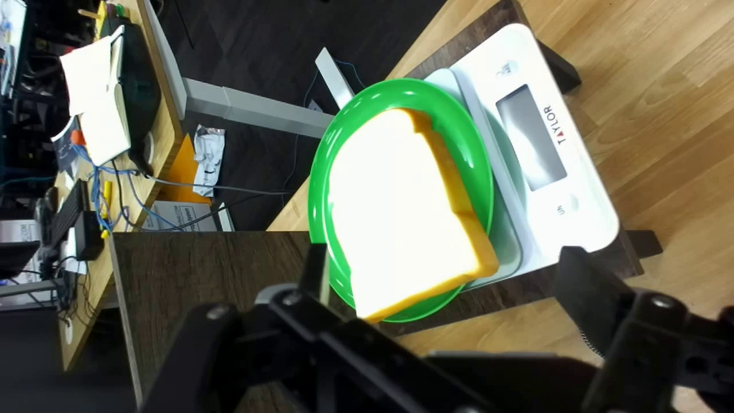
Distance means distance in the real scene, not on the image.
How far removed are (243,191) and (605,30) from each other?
7.451 feet

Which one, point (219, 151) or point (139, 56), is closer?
point (139, 56)

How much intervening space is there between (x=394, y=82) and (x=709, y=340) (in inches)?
9.39

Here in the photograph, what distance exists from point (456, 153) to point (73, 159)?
175.7 centimetres

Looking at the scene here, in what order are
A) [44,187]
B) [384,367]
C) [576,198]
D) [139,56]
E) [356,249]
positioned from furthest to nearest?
1. [44,187]
2. [139,56]
3. [356,249]
4. [576,198]
5. [384,367]

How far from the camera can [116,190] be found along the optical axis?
1177 millimetres

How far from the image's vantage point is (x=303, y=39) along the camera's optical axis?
77.87 inches

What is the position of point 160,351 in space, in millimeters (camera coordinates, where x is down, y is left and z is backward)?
(134, 193, -395)

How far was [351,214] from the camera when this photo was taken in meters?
0.304

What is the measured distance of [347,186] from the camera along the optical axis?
0.310 meters

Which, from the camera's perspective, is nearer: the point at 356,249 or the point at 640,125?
the point at 356,249

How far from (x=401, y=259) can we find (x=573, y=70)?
25.1 cm

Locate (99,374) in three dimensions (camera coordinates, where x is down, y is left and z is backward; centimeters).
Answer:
(66.8, 107.5, -169.7)

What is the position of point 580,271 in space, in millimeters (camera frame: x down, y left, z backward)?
(21, -73, -143)

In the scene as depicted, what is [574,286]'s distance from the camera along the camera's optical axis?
14.8 centimetres

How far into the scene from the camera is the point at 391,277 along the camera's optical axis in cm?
27.2

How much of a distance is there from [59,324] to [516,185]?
204.2cm

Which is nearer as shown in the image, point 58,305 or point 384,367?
point 384,367

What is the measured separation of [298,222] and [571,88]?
1.457ft

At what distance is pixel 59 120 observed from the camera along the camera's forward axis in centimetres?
403.7

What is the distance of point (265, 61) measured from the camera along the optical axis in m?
2.223

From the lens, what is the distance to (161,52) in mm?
1065

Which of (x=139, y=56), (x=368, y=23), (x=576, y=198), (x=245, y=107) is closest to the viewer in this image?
(x=576, y=198)
